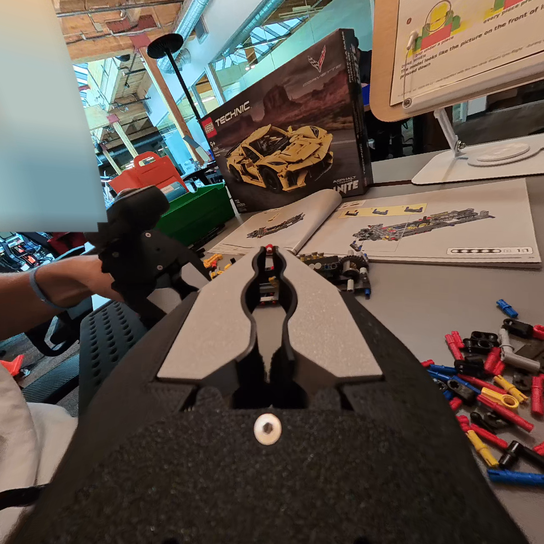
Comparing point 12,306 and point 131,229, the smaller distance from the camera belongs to point 131,229.
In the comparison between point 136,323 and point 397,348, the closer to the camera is point 397,348.
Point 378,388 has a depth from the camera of 6.1 cm.
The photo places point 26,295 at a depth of 29.6 cm.
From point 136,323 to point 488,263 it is 45.0 cm.
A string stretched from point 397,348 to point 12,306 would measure 44.1 cm.
